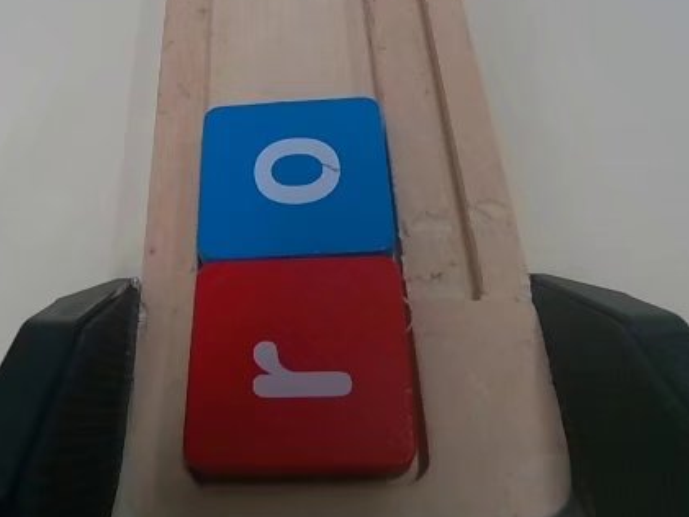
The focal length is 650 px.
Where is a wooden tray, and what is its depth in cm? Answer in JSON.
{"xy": [333, 7], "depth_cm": 12.9}
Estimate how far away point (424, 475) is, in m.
0.08
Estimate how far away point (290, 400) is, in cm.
8.2
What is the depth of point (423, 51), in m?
0.12
